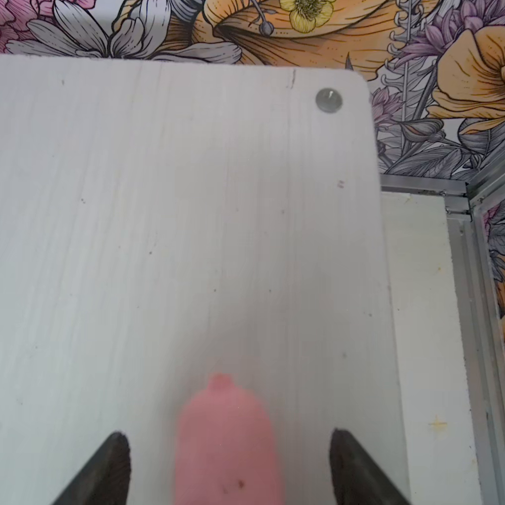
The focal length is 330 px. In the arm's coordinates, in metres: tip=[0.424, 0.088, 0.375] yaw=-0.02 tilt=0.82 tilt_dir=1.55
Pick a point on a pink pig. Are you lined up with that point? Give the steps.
Pink pig: pixel (230, 493)
Spot straight below the gripper: (224, 450)
Offset right in the image: about 0.001 m
Offset up in the image: about -0.008 m
Image right, in the arm's axes = (cos(yaw), sin(yaw)) = (cos(-0.02), sin(-0.02)) = (1.000, -0.020)
Image up, in the arm's axes = (-sin(yaw), cos(yaw)) = (0.020, 1.000)
Move = offset right * image right + offset up * image up = 0.001 * (1.000, -0.020) + (-0.008) * (0.020, 1.000) = (0.001, -0.008) m
New position = tip + move = (0.424, 0.088) + (0.001, -0.008) = (0.425, 0.080) m
Distance to move = sqrt(0.001^2 + (-0.008)^2) = 0.008 m
Lined up (within 0.02 m)? 0.008 < 0.02, so yes
